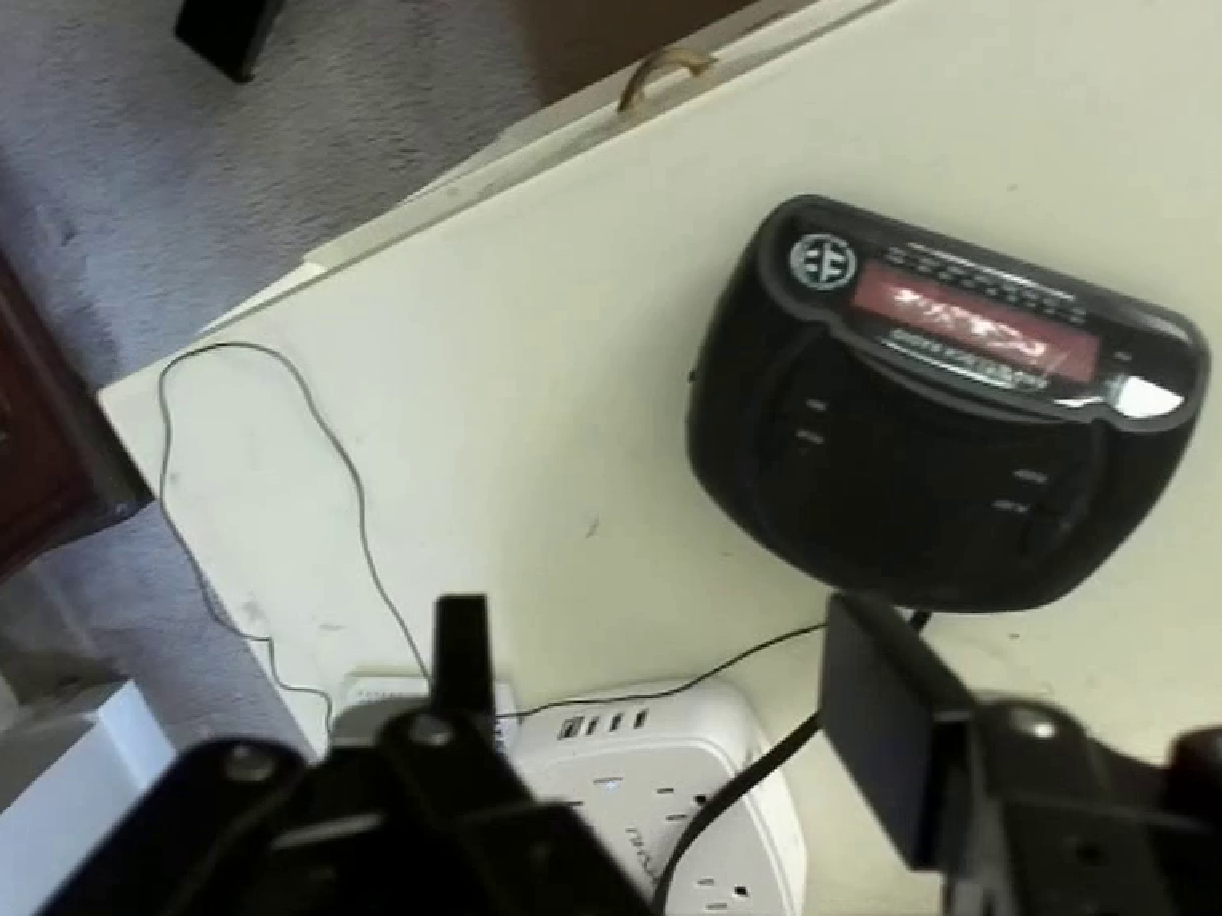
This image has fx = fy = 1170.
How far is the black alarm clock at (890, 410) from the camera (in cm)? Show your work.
Physical size ~ 13.4 cm
Edges: (704, 349), (1155, 499)
Size in pixels = sqrt((1155 - 704)**2 + (499 - 349)**2) = 475 px
Depth = focal length * physical size / size in pixels = 1170 * 13.4 / 475 = 33.0 cm
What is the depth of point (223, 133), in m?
1.130
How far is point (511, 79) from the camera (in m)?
1.016
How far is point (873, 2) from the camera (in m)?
0.339
